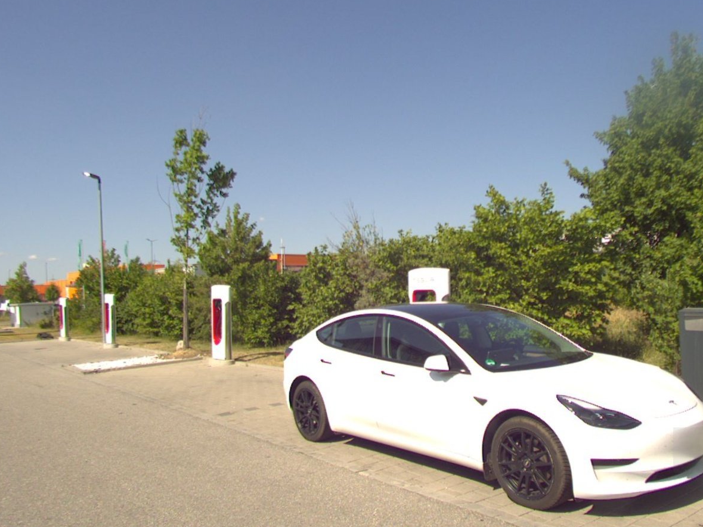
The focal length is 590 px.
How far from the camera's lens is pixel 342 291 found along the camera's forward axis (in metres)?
14.0

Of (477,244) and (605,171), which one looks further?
(605,171)

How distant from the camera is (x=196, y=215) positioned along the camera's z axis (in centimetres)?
1658

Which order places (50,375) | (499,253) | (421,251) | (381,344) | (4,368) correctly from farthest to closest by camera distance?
(4,368)
(50,375)
(421,251)
(499,253)
(381,344)

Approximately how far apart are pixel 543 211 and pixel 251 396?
18.1 ft

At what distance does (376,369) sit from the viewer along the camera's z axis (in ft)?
17.9

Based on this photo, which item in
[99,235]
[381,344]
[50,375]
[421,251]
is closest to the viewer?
[381,344]

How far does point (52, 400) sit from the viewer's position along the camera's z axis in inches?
382

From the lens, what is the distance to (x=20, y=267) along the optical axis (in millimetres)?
53662

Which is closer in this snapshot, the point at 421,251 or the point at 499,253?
the point at 499,253

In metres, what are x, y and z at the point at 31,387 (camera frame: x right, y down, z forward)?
(-6.14, 2.33, 11.58)

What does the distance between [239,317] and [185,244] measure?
2761 mm

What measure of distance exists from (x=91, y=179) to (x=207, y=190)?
743cm

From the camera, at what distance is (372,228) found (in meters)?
13.7

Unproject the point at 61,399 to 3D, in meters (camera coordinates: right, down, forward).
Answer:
(-4.80, 2.19, 9.93)

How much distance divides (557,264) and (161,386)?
748cm

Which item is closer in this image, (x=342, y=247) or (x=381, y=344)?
(x=381, y=344)

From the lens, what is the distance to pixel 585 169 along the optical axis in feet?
38.4

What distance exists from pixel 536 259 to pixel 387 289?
4.07 meters

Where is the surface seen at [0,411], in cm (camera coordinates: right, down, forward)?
(-520, 214, 892)

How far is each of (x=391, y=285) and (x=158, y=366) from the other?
6.14 meters

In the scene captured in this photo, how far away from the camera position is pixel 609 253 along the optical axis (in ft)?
34.2

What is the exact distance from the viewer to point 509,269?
10.1 meters
